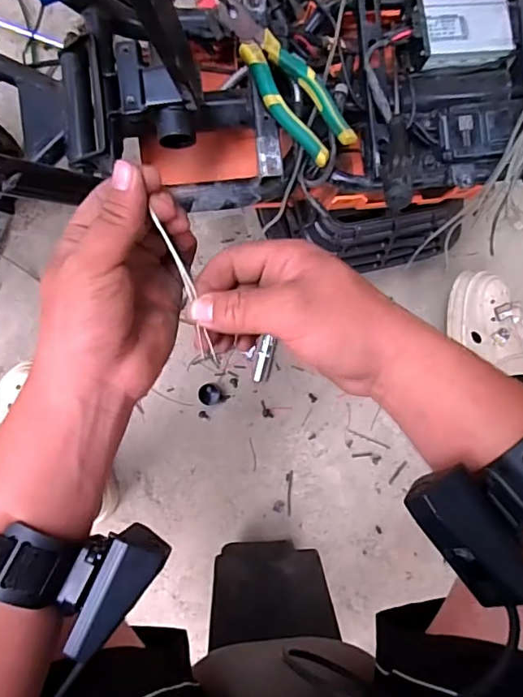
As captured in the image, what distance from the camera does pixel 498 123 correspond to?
540mm

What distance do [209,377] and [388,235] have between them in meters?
0.378

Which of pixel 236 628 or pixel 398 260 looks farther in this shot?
pixel 398 260

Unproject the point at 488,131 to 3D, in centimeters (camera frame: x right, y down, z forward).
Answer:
(24.8, -23.8, 54.0)

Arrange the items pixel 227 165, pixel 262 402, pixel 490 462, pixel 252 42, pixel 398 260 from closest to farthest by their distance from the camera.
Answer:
pixel 490 462, pixel 252 42, pixel 227 165, pixel 398 260, pixel 262 402

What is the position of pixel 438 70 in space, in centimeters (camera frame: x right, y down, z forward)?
(19.7, -31.0, 55.5)

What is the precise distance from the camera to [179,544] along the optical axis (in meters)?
0.848

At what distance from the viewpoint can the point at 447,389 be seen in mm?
264

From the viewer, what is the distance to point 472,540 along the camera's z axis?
0.776 ft

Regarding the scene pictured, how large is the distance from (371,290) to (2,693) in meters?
0.275

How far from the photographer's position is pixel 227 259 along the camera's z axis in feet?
0.963

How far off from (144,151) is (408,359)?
0.466 meters

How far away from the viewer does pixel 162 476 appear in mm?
853

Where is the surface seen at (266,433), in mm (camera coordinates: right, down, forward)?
(9, 146, 851)

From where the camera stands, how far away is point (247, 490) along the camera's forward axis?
853 millimetres

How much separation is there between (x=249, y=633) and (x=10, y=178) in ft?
1.909

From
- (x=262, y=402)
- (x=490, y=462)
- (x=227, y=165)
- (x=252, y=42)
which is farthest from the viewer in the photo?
(x=262, y=402)

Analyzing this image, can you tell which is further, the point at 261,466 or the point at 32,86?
the point at 261,466

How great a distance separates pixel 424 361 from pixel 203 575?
28.33 inches

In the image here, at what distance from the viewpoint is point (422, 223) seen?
2.108ft

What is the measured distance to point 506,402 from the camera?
25.9 cm

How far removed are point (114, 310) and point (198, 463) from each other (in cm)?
62.2
